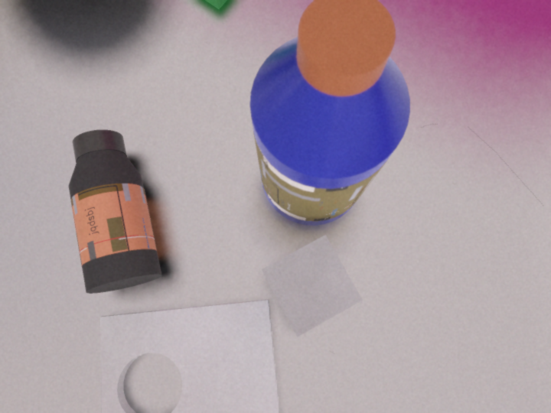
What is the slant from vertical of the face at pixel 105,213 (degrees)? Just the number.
80
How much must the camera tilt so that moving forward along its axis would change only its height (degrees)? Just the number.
13
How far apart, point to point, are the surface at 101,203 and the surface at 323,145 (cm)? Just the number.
14
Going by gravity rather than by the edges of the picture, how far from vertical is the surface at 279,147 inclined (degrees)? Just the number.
33
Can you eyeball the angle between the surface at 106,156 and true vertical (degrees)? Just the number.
53
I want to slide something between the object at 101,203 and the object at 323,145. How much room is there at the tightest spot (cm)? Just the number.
7
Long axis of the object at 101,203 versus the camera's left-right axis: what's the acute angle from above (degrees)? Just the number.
75
